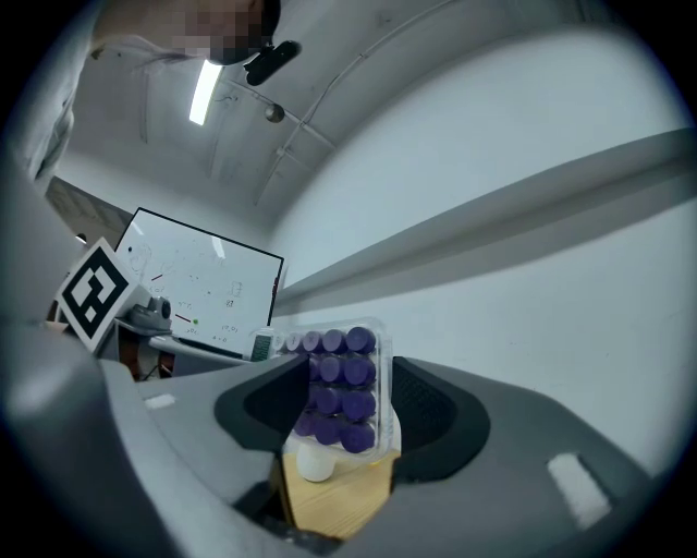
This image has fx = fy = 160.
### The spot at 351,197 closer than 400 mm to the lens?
no

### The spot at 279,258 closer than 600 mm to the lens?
no

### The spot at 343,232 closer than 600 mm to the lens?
no

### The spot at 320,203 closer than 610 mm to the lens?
no

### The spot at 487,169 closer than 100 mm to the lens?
no

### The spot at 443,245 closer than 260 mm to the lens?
no

